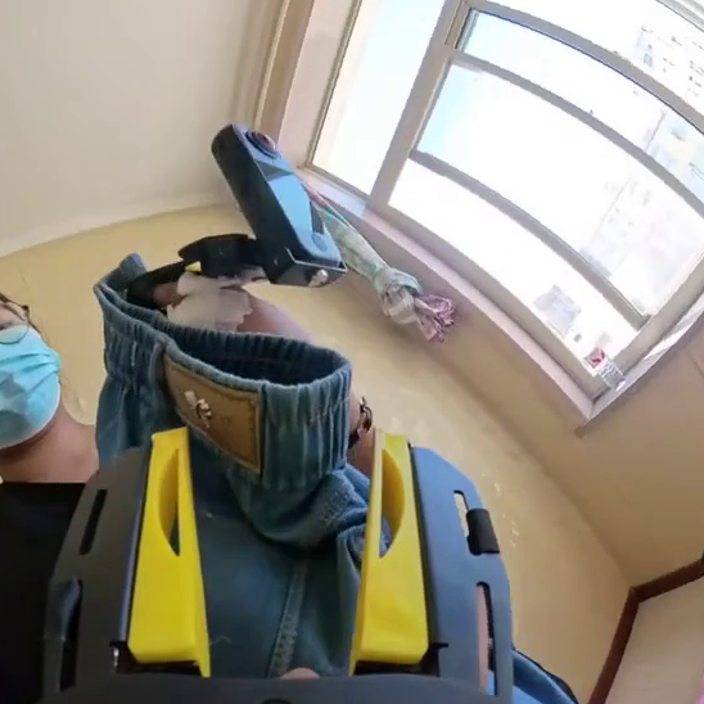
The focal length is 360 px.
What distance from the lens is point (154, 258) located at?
1525 mm

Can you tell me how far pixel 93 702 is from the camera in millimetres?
26

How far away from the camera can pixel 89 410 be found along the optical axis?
3.027 ft

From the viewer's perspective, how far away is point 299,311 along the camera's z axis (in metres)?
1.50
